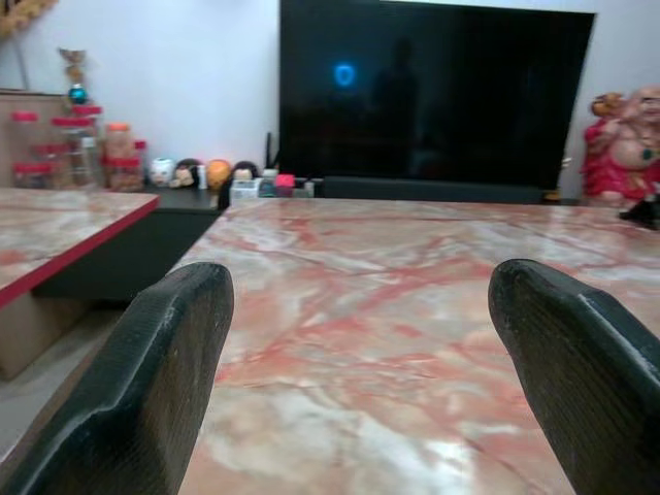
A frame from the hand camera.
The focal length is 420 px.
By my estimate, the point at [443, 371] is 31.8 cm from the camera.
The distance between the lens and the point at [461, 373] is 31.8 cm.
The range from the camera to the point at [510, 269] is 9.6 cm.
The photo places the point at [289, 434] at a depth of 25.5 cm.
From the point at [471, 223] to the point at [380, 225] it is 17.4 cm.
The direct distance between the point at [510, 269] and the point at [457, 381] works out to 23.7 cm.
Of the point at [471, 223] and the point at [457, 381], the shallower in depth is the point at [457, 381].
